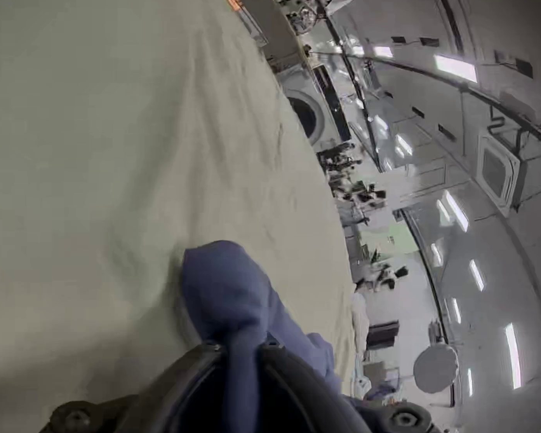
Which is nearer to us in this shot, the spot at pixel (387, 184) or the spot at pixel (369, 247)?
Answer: The spot at pixel (369, 247).
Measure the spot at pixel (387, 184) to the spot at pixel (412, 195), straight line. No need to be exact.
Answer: 0.8m.
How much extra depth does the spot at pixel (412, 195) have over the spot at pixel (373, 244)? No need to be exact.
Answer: 1.1m.
